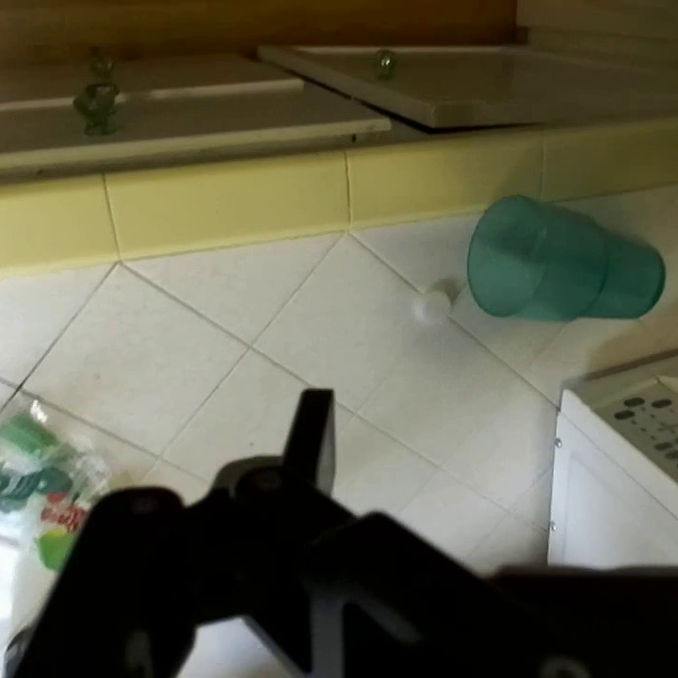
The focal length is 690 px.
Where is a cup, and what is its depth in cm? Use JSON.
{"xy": [565, 264], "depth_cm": 47.1}
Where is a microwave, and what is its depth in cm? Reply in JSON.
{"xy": [636, 527], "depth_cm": 55.0}
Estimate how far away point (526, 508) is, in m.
0.688
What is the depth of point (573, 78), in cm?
79.2
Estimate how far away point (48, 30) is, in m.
1.129
